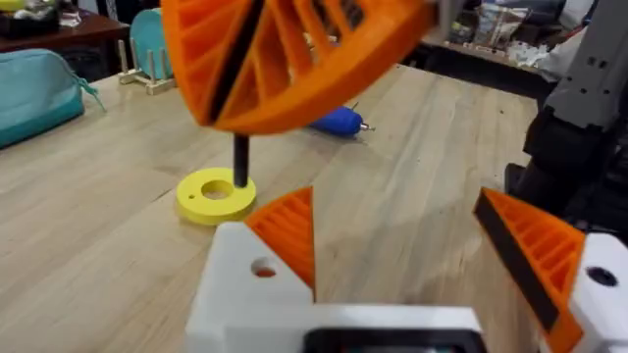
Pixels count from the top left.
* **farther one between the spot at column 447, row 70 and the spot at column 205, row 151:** The spot at column 447, row 70
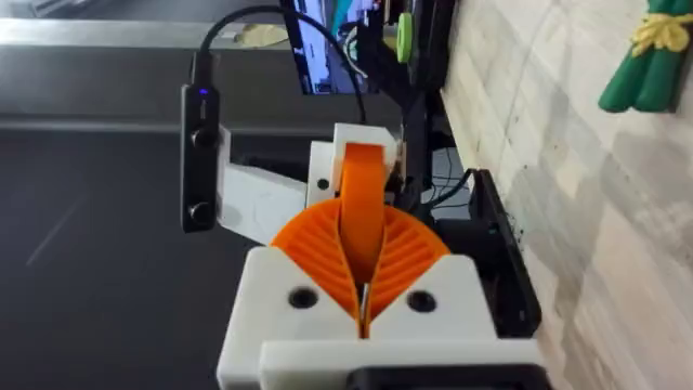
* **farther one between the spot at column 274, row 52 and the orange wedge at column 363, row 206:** The spot at column 274, row 52
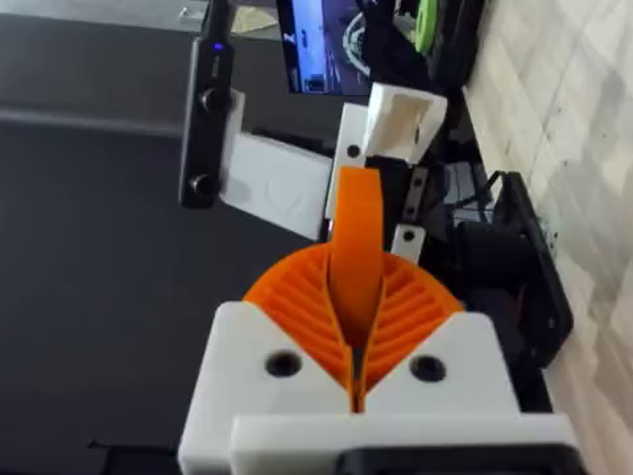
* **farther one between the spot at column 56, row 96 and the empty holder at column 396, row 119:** The spot at column 56, row 96
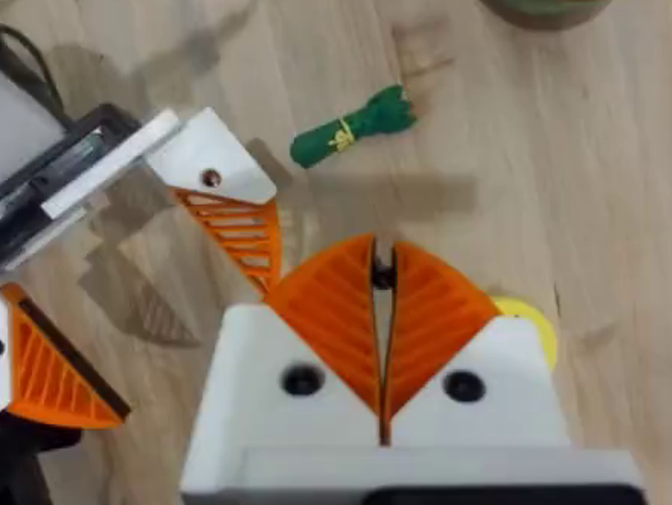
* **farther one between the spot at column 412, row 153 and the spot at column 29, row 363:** The spot at column 412, row 153
